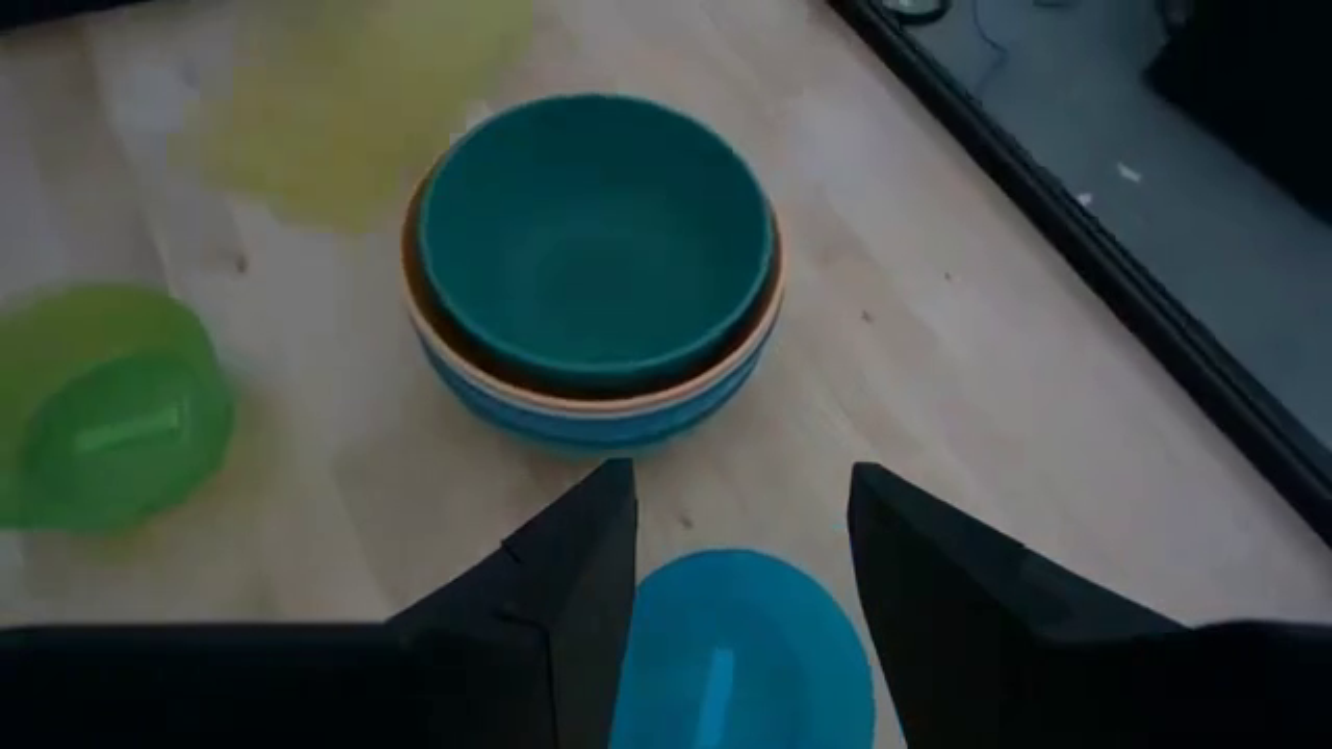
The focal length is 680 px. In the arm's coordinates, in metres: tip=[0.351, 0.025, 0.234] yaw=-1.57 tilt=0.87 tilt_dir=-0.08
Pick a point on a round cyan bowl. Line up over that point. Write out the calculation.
Round cyan bowl: pixel (741, 650)
Where the gripper would land: (645, 658)
Offset right in the picture ~ 0.046 m
Offset up in the picture ~ 0.005 m
Picture right, in the arm's axes = (cos(yaw), sin(yaw)) = (cos(-1.57), sin(-1.57)) = (0.001, -1.000)
Picture up, in the arm's axes = (-sin(yaw), cos(yaw)) = (1.000, 0.001)
Move = offset right * picture right + offset up * picture up = 0.046 * (0.001, -1.000) + 0.005 * (1.000, 0.001) = (0.005, -0.046) m
Target = tip + move = (0.351, 0.025) + (0.005, -0.046) = (0.356, -0.021) m
Length of the move = sqrt(0.005**2 + (-0.046)**2) = 0.046 m
Lined up already (within 0.02 m)? 0.046 >= 0.02, so no
